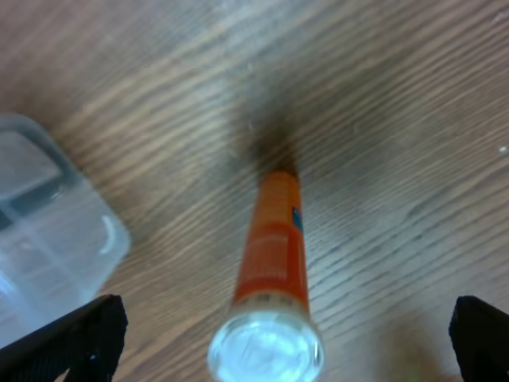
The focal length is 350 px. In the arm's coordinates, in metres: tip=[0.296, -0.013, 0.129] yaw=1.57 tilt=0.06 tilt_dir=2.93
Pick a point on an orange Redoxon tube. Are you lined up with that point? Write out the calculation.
Orange Redoxon tube: at (266, 343)
Going straight down, the gripper lands at: (281, 190)
Error right in the picture ≈ -0.004 m
Error up in the picture ≈ -0.014 m
Picture right, in the arm's axes = (cos(yaw), sin(yaw)) = (cos(1.57), sin(1.57)) = (0.001, 1.000)
Picture up, in the arm's axes = (-sin(yaw), cos(yaw)) = (-1.000, 0.001)
Move = error right × picture right + error up × picture up = -0.004 × (0.001, 1.000) + (-0.014) × (-1.000, 0.001) = (0.014, -0.004) m
Goal = tip + move = (0.296, -0.013) + (0.014, -0.004) = (0.310, -0.017) m
Distance to move = √(0.014² + (-0.004)²) = 0.015 m
Lined up (within 0.02 m)? 0.015 < 0.02, so yes
